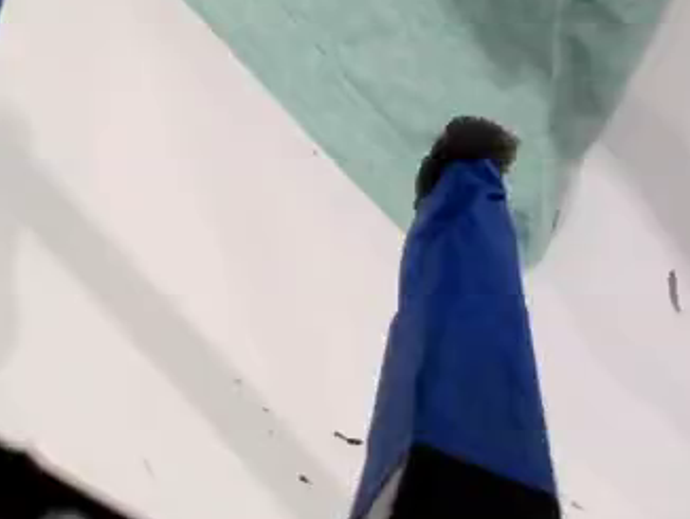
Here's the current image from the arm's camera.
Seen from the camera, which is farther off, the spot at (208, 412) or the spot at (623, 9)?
Comparing the spot at (623, 9) and the spot at (208, 412), the more distant object is the spot at (208, 412).
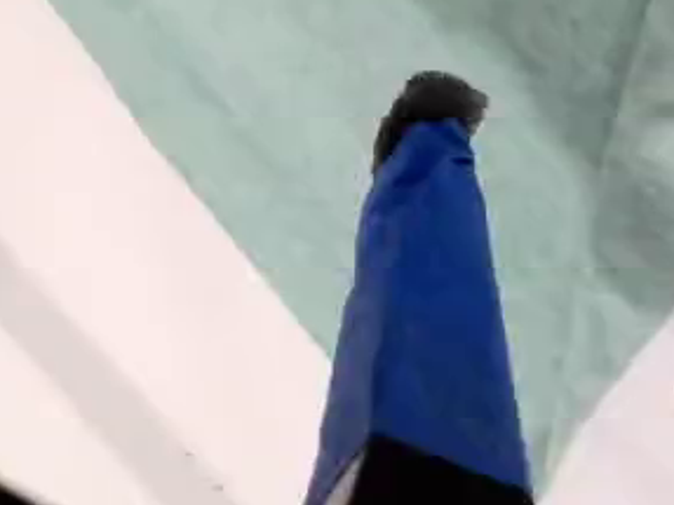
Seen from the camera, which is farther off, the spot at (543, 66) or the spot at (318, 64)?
Comparing the spot at (318, 64) and the spot at (543, 66), the more distant object is the spot at (318, 64).
